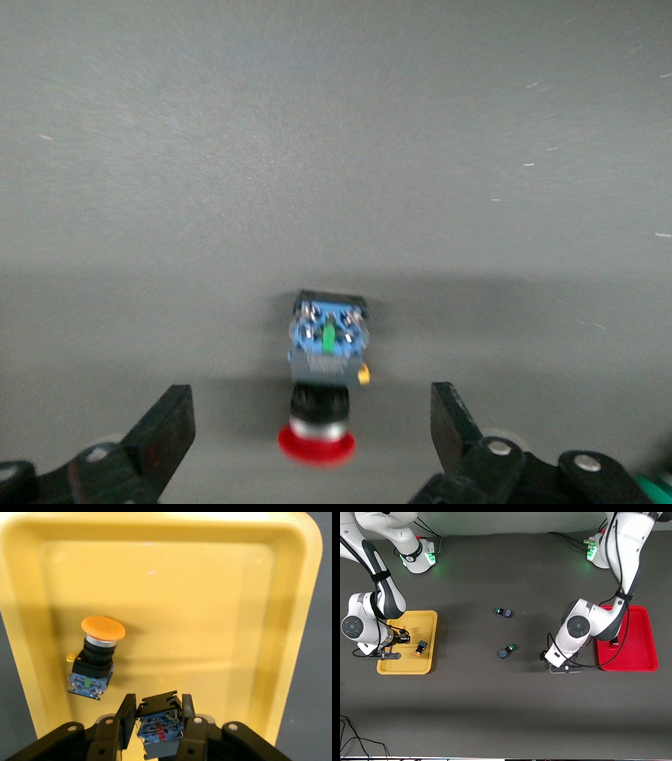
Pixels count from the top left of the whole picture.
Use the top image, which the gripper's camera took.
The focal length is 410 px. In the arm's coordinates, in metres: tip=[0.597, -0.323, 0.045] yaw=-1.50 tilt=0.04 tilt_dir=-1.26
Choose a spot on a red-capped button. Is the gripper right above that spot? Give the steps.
Red-capped button: at (325, 380)
Going straight down, the gripper lands at: (314, 385)
Gap right in the image ≈ 0.004 m
Gap up in the image ≈ 0.003 m
Image right, in the arm's axes = (cos(yaw), sin(yaw)) = (cos(-1.50), sin(-1.50)) = (0.071, -0.997)
Image up, in the arm's axes = (-sin(yaw), cos(yaw)) = (0.997, 0.071)
Move = gap right · image right + gap up · image up = 0.004 · (0.071, -0.997) + 0.003 · (0.997, 0.071) = (0.003, -0.004) m
New position = tip + move = (0.597, -0.323) + (0.003, -0.004) = (0.600, -0.327) m
Distance to move = √(0.003² + (-0.004)²) = 0.005 m
Lined up (within 0.02 m)? 0.005 < 0.02, so yes
